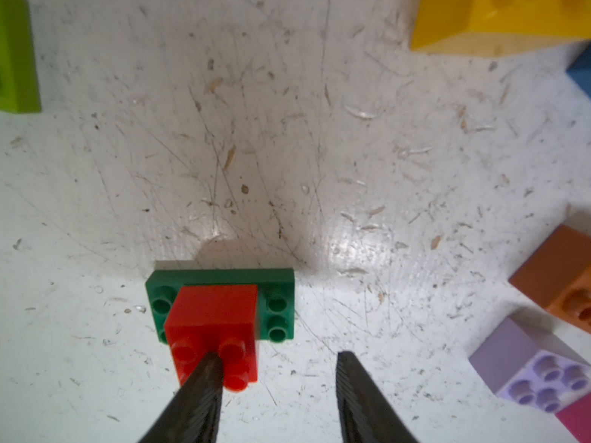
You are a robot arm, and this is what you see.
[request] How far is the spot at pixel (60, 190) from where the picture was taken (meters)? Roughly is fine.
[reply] About 0.09 m
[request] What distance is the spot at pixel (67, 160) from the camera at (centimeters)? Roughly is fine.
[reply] About 9 cm
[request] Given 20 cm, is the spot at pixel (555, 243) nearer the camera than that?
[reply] Yep
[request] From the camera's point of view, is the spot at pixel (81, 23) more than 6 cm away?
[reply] Yep
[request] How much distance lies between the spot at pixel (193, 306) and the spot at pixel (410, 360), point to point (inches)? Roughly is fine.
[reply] About 5 in
